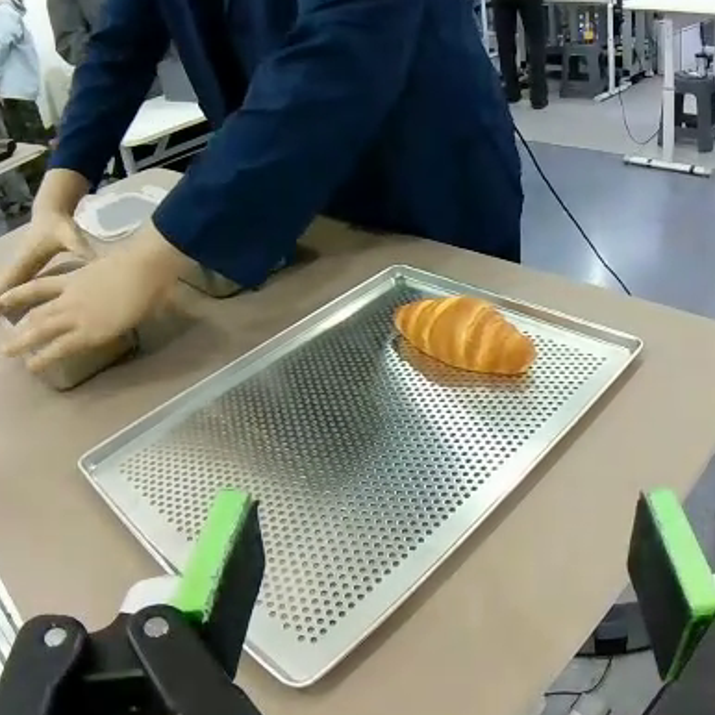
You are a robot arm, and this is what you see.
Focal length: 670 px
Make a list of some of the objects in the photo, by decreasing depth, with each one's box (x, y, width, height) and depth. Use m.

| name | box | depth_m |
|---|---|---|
| dark gray plastic stool | [559, 43, 49, 55] | 4.886 |
| white table | [120, 96, 89, 80] | 1.697 |
| croissant | [395, 296, 140, 80] | 0.570 |
| perforated metal tray | [80, 267, 563, 420] | 0.499 |

